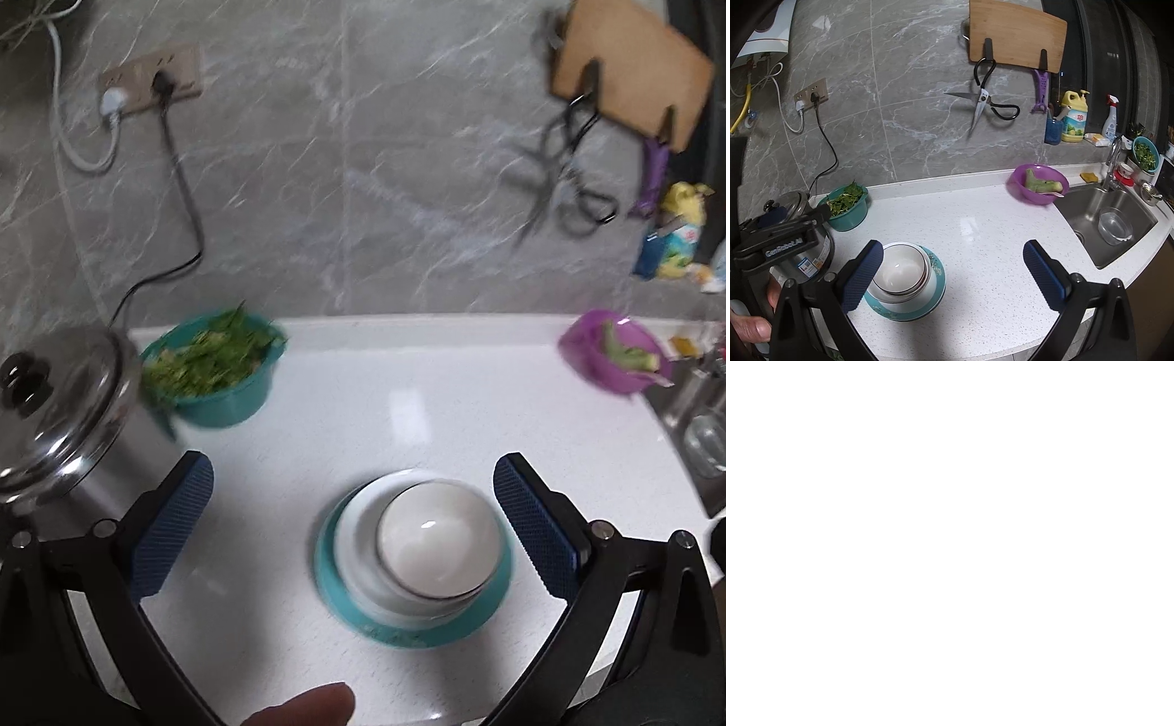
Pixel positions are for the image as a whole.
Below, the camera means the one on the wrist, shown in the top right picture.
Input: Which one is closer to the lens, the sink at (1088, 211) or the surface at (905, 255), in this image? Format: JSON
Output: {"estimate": "surface at (905, 255)"}
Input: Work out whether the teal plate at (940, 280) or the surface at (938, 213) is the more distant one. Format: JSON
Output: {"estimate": "surface at (938, 213)"}
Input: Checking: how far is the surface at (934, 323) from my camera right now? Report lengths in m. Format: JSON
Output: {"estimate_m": 0.277}
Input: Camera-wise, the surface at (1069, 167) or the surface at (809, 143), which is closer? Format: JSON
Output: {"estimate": "surface at (809, 143)"}
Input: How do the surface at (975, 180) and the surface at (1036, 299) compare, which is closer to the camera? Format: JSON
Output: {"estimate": "surface at (1036, 299)"}
